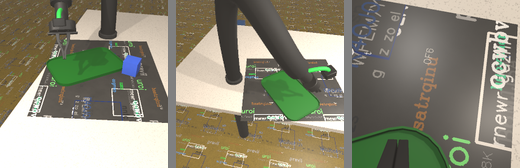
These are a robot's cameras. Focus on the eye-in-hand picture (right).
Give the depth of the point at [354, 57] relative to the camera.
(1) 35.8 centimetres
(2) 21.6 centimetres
(2) 21.6 centimetres
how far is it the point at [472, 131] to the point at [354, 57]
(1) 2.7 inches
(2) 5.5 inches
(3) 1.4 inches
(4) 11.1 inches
(2) 5.5 inches
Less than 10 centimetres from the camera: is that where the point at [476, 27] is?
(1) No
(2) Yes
(1) No
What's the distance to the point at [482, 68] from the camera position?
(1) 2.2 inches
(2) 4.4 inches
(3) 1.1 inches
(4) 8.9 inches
(4) 8.9 inches
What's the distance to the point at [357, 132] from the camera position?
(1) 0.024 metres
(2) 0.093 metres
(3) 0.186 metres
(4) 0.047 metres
(3) 0.186 metres
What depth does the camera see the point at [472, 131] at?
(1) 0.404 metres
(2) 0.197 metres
(2) 0.197 metres
